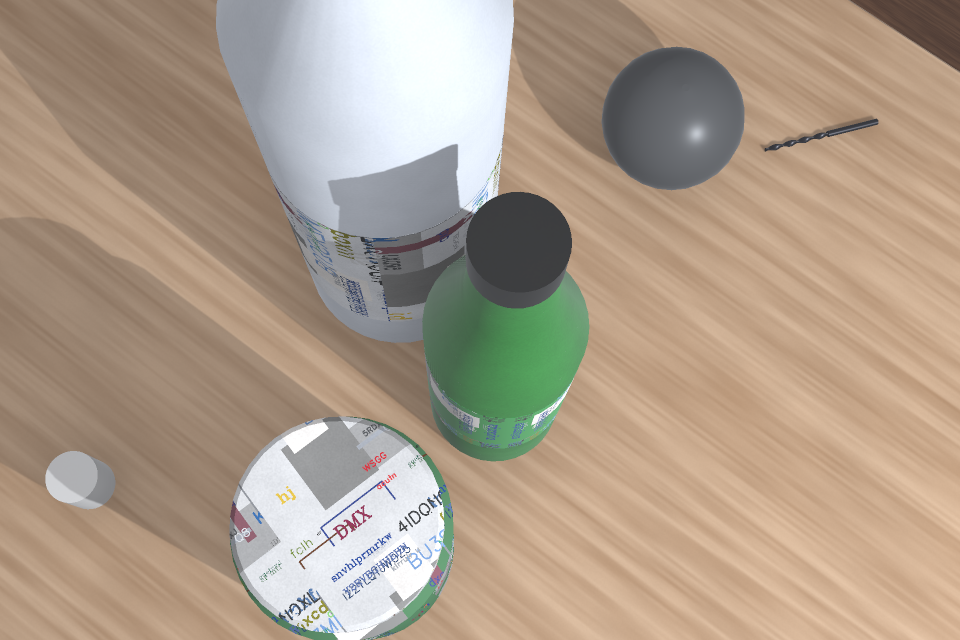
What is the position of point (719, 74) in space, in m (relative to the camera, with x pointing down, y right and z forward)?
(-0.111, 0.109, 0.536)

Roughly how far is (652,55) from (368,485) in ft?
0.81

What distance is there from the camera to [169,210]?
57.8 centimetres

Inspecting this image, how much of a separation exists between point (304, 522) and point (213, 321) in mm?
175

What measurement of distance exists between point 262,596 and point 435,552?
0.203 feet

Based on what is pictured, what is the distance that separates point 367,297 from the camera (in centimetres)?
49.0

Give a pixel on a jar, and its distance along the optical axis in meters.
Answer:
[342, 530], 0.417 meters

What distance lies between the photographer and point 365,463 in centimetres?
42.3

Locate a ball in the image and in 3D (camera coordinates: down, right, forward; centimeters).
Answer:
(673, 118), at (-9.0, 8.6, 52.6)

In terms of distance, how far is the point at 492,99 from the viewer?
35.6 cm

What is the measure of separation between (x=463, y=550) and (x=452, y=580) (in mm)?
14

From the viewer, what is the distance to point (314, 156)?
349mm

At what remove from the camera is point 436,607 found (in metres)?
0.53

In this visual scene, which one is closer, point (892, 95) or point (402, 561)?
point (402, 561)

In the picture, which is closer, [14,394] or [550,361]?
[550,361]

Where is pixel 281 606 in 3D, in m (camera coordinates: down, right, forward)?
(0.099, -0.069, 0.410)

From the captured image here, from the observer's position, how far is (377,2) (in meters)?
0.30

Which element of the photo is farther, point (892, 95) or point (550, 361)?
point (892, 95)

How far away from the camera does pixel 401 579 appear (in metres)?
0.41
